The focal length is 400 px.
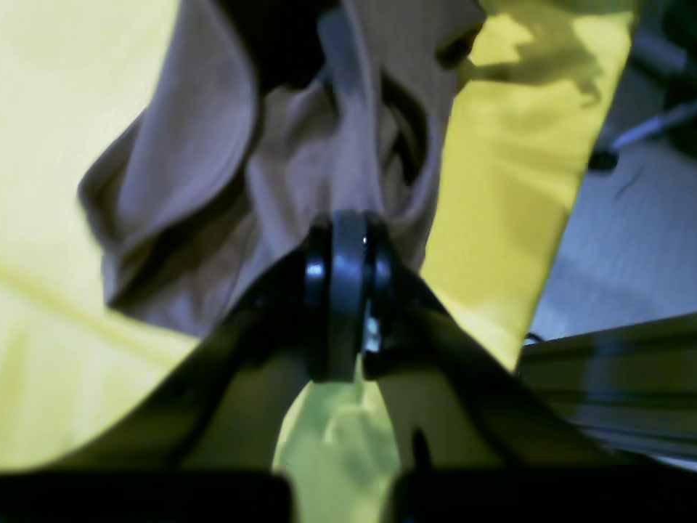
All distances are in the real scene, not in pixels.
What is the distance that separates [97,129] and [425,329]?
0.726 feet

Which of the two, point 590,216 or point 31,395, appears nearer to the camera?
point 31,395

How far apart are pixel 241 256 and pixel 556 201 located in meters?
0.175

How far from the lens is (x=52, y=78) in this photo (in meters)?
0.220

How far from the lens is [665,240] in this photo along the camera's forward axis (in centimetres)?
105.6

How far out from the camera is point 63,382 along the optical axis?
0.172m

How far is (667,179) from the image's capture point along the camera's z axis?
1.098 metres

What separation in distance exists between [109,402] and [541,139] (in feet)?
0.871

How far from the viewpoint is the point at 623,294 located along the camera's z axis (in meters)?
1.012

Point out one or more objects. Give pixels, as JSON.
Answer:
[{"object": "metal rail", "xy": [666, 378]}]

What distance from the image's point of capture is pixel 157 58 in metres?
0.231

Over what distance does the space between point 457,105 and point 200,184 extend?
158 millimetres

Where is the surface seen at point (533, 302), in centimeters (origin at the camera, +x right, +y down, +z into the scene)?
(9.5, 2.1, 20.4)

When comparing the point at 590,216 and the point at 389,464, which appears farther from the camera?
the point at 590,216

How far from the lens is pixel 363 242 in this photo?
97mm

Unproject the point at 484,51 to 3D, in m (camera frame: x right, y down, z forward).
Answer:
(0.086, -0.133, 0.253)

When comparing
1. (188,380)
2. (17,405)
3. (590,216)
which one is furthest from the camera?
(590,216)

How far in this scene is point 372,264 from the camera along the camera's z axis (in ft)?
0.318
